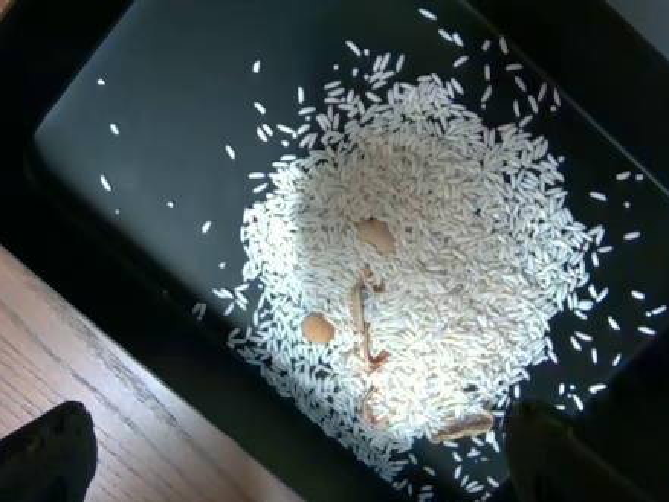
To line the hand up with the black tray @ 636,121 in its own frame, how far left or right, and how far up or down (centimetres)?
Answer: 12.4 centimetres right; 3.6 centimetres up
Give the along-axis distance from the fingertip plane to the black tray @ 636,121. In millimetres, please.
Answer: 110 millimetres
